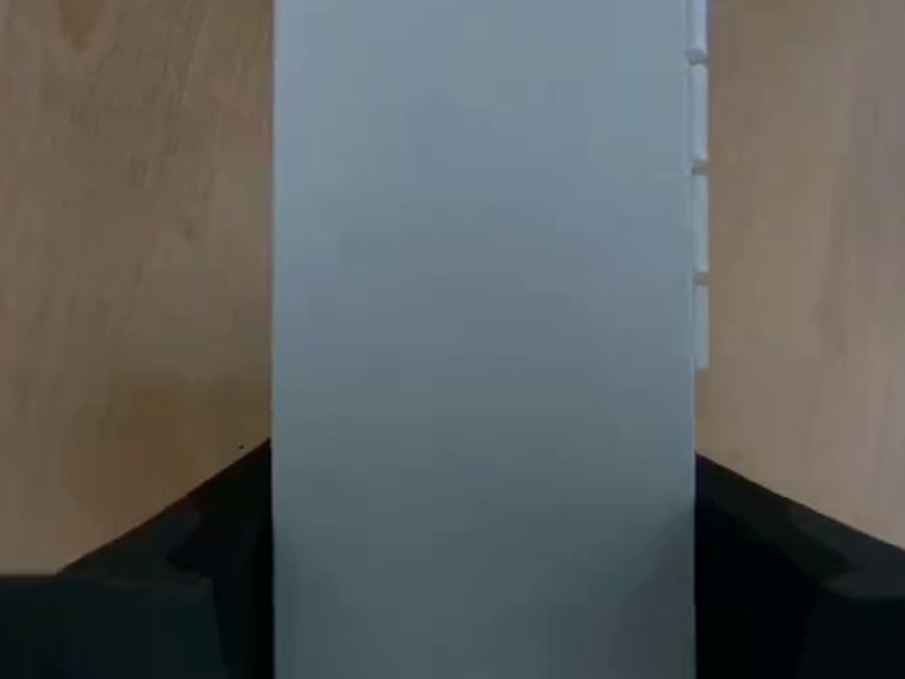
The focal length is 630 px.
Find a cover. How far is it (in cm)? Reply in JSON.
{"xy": [478, 315], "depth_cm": 7.3}
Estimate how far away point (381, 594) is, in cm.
7.2
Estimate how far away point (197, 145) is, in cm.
12.8
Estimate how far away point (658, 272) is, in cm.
7.3
